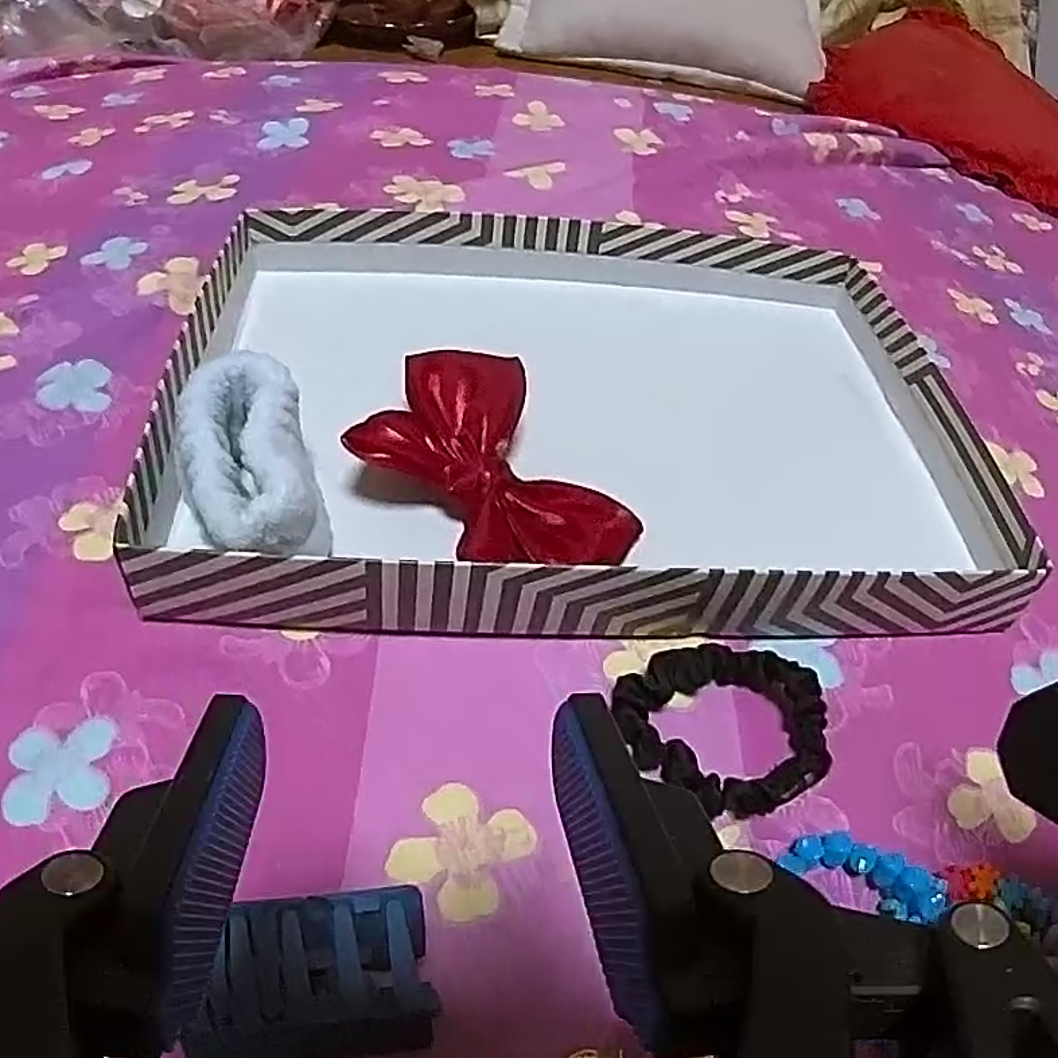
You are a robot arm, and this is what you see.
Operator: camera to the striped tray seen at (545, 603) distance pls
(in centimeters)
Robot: 24.7 cm
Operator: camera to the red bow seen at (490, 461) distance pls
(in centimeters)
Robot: 29.2 cm
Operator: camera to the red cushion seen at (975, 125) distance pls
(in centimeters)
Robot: 64.2 cm
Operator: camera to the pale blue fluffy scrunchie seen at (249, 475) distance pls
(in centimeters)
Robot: 25.8 cm
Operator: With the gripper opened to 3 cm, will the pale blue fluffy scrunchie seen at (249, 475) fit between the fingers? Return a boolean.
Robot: false
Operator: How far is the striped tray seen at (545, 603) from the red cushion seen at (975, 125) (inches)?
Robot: 31.1 in
